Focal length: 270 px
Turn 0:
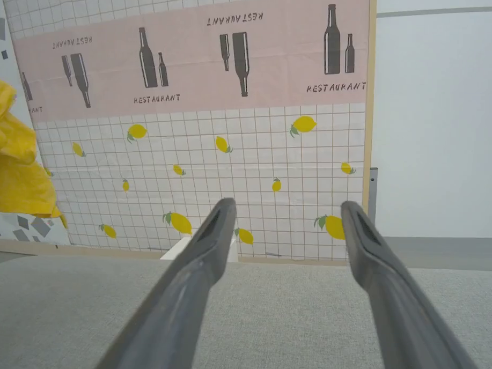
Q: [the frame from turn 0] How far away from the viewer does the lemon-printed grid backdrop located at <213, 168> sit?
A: 37.5 inches
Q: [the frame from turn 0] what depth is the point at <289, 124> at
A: 32.7 inches
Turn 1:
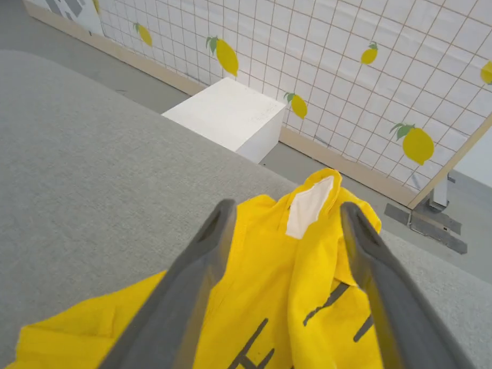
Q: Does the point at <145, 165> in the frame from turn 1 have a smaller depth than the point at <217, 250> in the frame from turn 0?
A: No
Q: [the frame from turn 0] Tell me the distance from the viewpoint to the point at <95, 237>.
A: 47.8 inches
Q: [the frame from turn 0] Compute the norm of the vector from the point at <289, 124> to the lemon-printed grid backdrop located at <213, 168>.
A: 12.1 inches
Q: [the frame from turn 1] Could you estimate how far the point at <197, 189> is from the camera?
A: 10.6 inches
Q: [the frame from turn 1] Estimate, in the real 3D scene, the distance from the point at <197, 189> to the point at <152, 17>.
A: 33.1 inches
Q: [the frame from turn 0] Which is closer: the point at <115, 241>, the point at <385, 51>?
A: The point at <385, 51>
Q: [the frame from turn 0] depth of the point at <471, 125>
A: 32.1 inches
